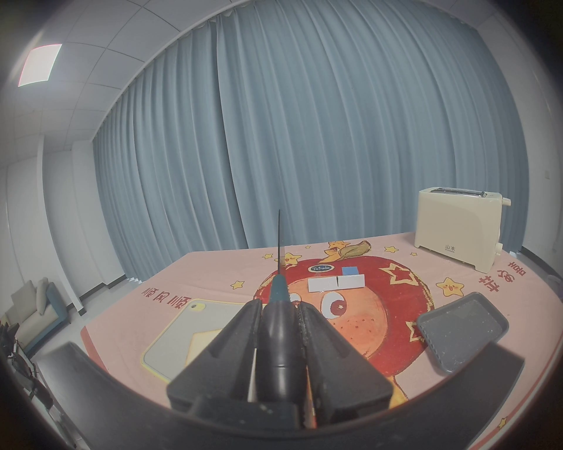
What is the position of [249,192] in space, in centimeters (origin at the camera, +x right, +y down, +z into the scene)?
(-21.9, -22.6, 103.8)

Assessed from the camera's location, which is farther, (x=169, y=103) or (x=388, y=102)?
(x=169, y=103)

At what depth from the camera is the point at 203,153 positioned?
40.05 inches

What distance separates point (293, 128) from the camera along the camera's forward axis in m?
0.854

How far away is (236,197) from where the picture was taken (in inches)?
40.43

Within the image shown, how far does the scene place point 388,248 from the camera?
378 millimetres

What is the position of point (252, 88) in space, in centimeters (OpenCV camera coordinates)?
(-20.0, -92.9, 80.9)

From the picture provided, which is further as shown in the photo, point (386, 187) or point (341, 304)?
point (386, 187)

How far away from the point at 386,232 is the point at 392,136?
0.632m

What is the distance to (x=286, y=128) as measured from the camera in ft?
2.783

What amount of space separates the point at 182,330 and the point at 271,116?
1143 millimetres

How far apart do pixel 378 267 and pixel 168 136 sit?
1.697 meters

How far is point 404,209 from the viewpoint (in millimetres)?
873

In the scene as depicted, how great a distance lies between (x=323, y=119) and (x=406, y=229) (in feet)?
3.050

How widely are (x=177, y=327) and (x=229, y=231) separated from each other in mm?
949

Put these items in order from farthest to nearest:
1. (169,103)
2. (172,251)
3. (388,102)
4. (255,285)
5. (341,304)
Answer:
(172,251) > (169,103) > (388,102) > (255,285) > (341,304)

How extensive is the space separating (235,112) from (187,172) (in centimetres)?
61.4

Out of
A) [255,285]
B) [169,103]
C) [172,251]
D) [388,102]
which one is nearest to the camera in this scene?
[255,285]

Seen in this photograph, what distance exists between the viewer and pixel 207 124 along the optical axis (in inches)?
36.93

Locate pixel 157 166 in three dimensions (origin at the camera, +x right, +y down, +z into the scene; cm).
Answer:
(-119.8, -56.9, 116.5)

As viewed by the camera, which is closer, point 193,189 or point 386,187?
point 386,187

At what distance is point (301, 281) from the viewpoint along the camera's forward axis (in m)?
0.340

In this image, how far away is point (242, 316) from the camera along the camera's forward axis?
69 mm
